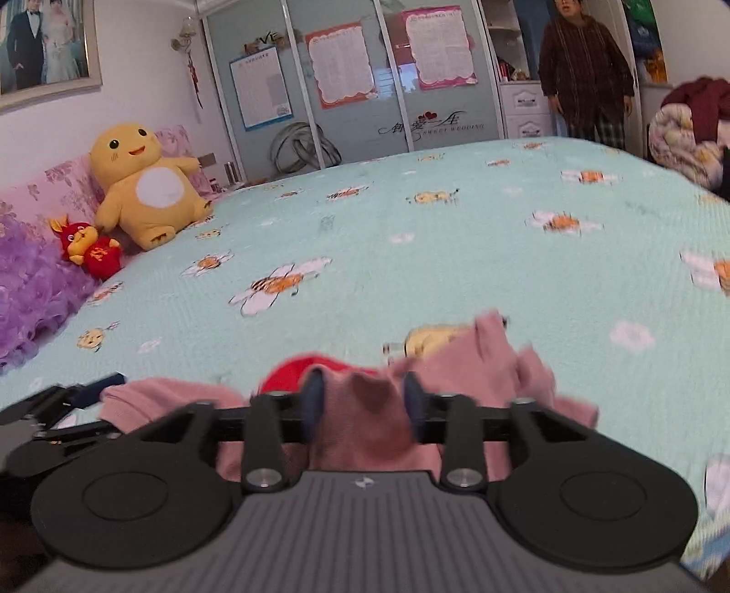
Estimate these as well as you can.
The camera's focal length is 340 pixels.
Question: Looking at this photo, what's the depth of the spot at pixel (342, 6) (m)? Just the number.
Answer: 1.753

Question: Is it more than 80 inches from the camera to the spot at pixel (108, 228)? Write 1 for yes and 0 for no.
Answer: 0

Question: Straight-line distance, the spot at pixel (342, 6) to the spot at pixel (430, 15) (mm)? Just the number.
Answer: 625

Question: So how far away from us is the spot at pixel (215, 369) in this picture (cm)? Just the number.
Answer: 40.1

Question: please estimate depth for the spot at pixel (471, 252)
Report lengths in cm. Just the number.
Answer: 51.6

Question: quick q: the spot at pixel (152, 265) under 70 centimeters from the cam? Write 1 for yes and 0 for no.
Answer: 0

